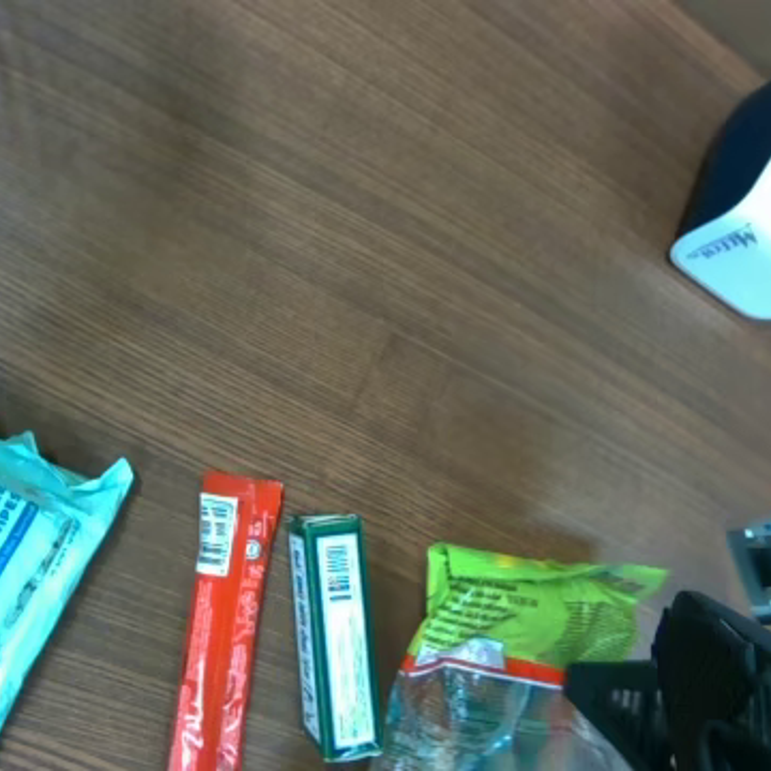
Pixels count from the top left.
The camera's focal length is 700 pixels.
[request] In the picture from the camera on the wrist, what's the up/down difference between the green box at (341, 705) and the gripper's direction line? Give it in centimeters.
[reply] 16.1 down
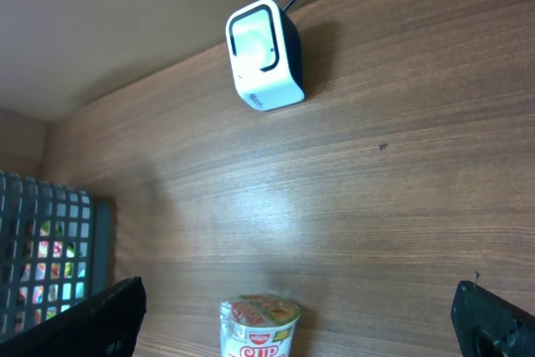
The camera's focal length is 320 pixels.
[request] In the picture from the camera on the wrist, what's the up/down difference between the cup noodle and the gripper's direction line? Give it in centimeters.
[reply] 22.7 down
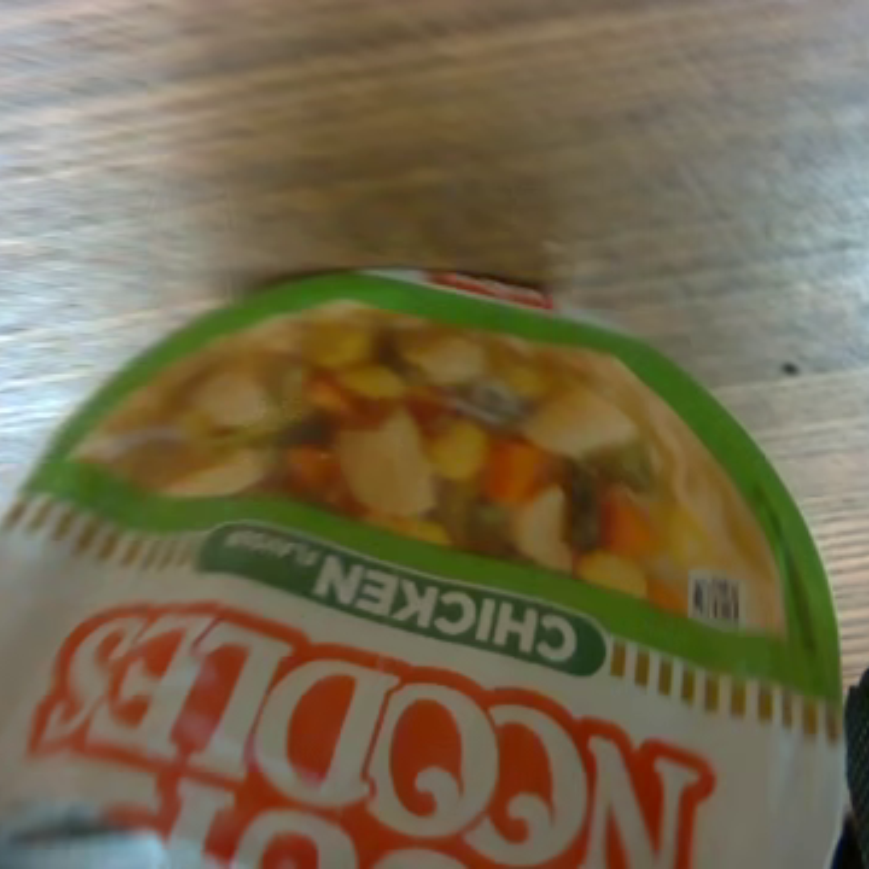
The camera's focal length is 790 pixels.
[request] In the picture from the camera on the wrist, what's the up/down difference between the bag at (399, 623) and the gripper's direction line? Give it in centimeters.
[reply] 2.6 up
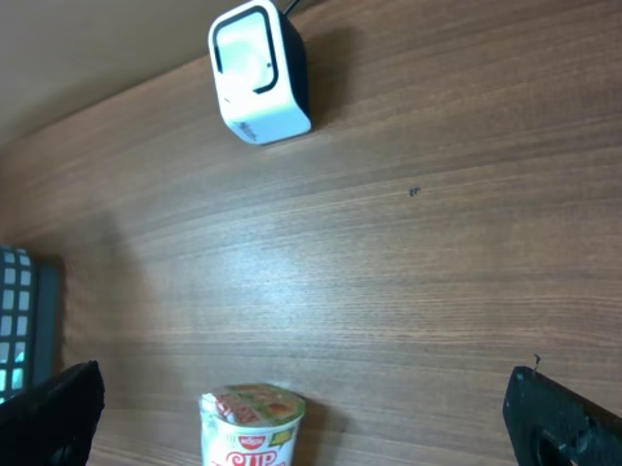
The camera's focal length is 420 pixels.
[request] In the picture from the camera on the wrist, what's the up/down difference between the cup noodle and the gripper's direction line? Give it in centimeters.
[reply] 22.6 down
